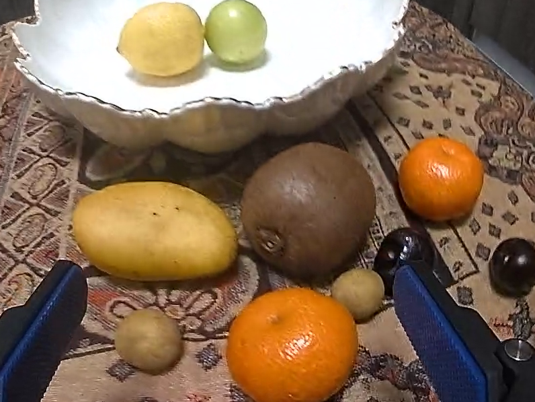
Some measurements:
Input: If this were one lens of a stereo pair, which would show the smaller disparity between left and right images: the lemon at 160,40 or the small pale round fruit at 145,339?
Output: The lemon.
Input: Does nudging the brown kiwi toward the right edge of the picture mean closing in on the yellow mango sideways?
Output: No.
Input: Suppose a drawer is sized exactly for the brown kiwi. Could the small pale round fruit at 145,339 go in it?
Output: Yes.
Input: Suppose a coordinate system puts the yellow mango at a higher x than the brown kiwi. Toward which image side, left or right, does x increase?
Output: Left.
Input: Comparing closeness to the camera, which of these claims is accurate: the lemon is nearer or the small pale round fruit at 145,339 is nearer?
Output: The small pale round fruit is nearer.
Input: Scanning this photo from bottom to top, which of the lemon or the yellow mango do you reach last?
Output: The lemon.
